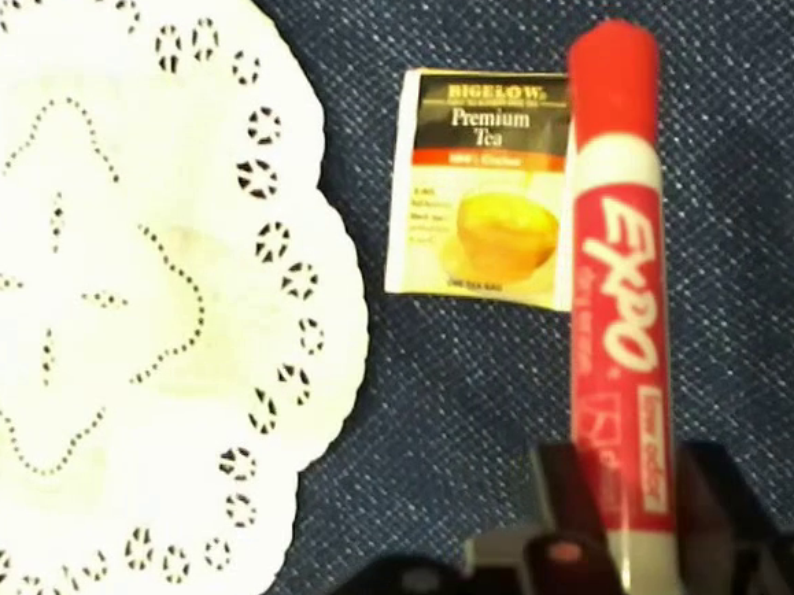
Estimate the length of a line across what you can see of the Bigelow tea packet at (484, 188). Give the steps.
Actual size ≈ 6.1 cm
Opposite edges: (476, 297), (493, 73)
Size in the image = √((493 − 476)² + (297 − 73)²) = 225 px
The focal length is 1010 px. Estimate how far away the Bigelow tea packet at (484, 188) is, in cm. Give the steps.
Depth = focal length × actual size ÷ size in the image = 1010 × 6.1 ÷ 225 = 27.4 cm
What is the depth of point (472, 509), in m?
0.287
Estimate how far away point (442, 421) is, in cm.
28.8
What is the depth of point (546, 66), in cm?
27.2
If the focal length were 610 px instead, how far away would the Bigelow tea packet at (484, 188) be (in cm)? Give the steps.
Depth = focal length × actual size ÷ size in the image = 610 × 6.1 ÷ 225 = 16.5 cm
